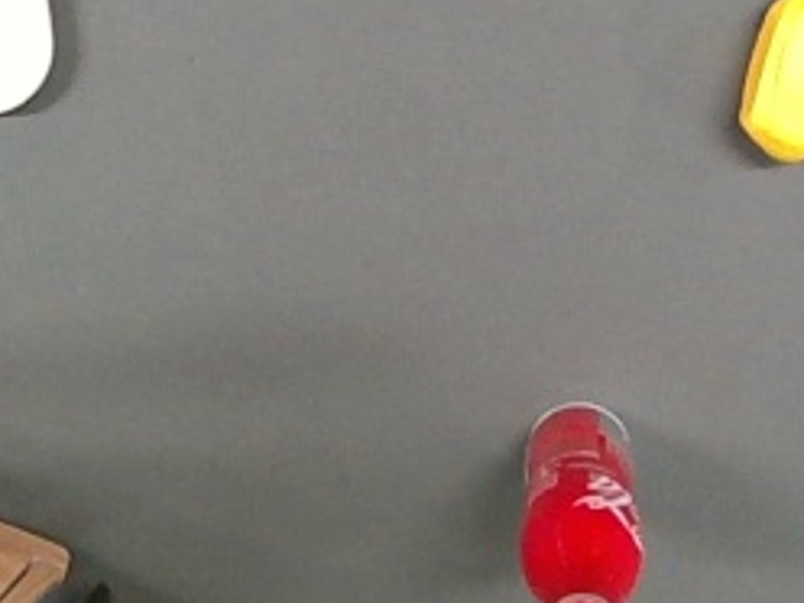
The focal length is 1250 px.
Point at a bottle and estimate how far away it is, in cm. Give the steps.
Position in the image: (578, 543)
Opposite edges: (523, 546), (643, 546)
Apparent size = 643 - 523 = 120 px
Actual size ~ 4.8 cm
Depth = focal length * actual size / apparent size = 1250 * 4.8 / 120 = 50.0 cm
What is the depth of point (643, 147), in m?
0.604
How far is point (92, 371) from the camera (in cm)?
62.0
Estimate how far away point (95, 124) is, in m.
0.597
